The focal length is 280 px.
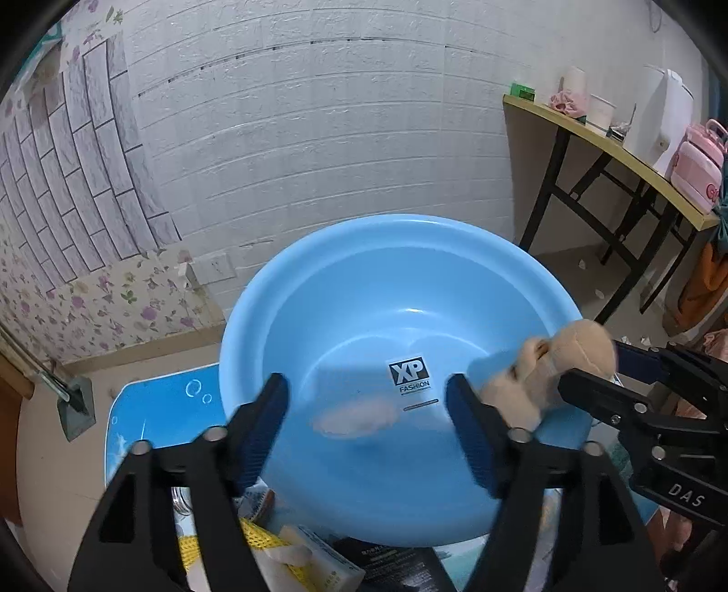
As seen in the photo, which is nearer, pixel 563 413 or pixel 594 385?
pixel 594 385

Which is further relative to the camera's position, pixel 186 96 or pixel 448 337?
pixel 186 96

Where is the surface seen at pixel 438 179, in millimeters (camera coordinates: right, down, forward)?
(197, -340, 689)

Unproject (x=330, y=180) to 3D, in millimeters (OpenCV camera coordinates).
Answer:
(-85, -294, 615)

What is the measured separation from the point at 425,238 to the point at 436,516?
223mm

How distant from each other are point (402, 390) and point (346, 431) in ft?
0.199

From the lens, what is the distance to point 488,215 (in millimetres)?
832

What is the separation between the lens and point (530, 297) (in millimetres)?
209

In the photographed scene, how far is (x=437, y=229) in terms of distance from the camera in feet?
0.813

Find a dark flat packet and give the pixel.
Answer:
(391, 565)

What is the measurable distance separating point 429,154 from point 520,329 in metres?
0.572

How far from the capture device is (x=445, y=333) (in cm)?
26.6

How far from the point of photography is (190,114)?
1.270 feet

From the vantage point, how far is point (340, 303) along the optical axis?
0.839 feet

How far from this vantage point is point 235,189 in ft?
1.824

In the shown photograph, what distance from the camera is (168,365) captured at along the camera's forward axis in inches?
32.57

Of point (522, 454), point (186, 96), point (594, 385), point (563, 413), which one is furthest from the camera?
point (186, 96)
